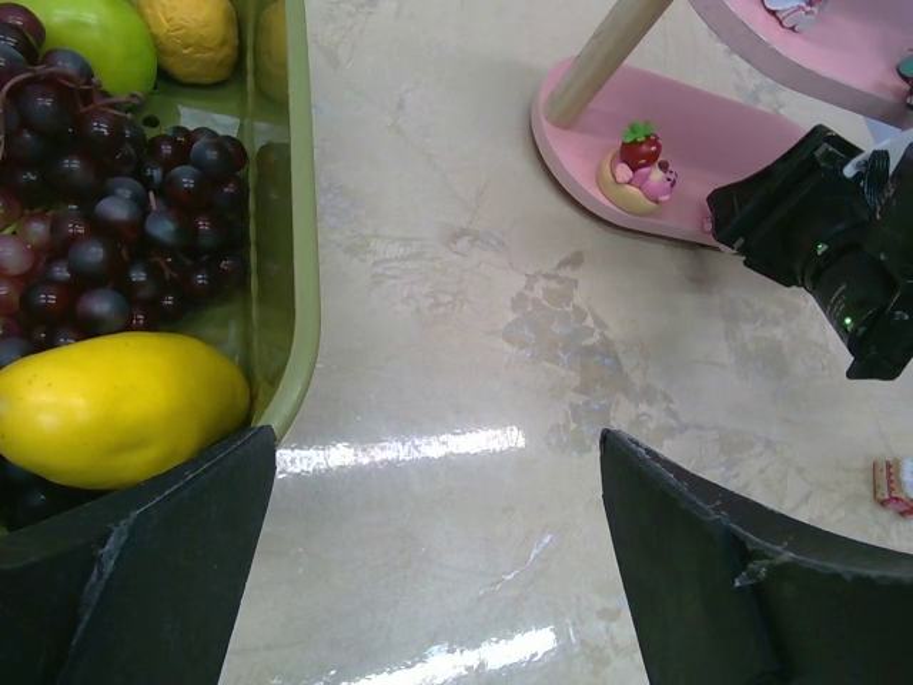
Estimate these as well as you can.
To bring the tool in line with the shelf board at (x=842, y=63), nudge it right.
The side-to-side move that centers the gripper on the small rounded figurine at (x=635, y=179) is 14.4 centimeters right.
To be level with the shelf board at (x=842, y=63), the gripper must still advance 27.1 centimeters.
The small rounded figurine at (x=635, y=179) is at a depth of 43.7 centimeters.
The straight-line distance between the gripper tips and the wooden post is 35.9 centimeters.
